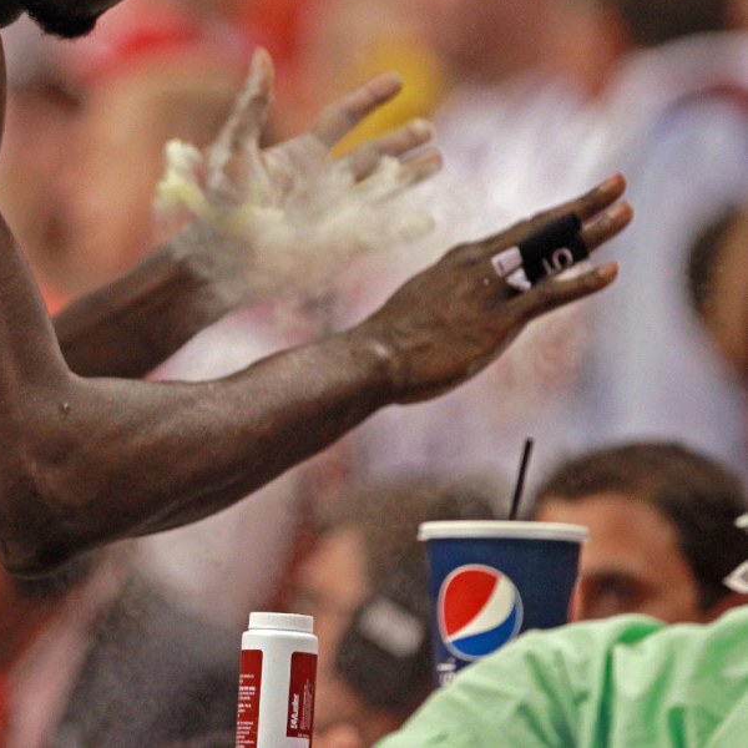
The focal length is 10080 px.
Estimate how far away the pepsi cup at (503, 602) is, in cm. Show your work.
Opposite edges: (418, 538), (587, 538)
Actual size ≈ 9.9 cm
Apparent size = 587 - 418 = 169 px
Depth = focal length · actual size / apparent size = 10080 · 9.9 / 169 = 590.5 cm
